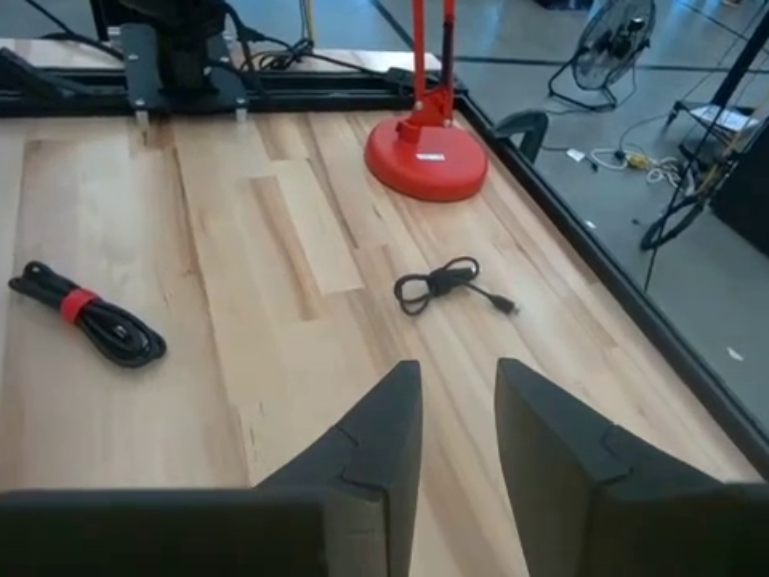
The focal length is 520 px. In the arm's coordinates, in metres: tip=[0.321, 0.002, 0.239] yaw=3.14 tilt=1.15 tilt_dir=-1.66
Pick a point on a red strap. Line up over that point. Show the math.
Red strap: pixel (77, 297)
Going straight down, the gripper lands: below the picture
Offset right in the picture: about -0.216 m
Offset up in the picture: about 0.196 m
Picture right, in the arm's axes = (cos(yaw), sin(yaw)) = (cos(3.14), sin(3.14)) = (-1.000, 0.002)
Picture up, in the arm's axes = (-sin(yaw), cos(yaw)) = (-0.002, -1.000)
Move = offset right * picture right + offset up * picture up = -0.216 * (-1.000, 0.002) + 0.196 * (-0.002, -1.000) = (0.216, -0.196) m
Target = tip + move = (0.321, 0.002) + (0.216, -0.196) = (0.537, -0.194) m
Length of the move = sqrt(0.216^2 + (-0.196)^2) = 0.292 m
Lined up before moving (within 0.02 m)? 0.292 >= 0.02, so no
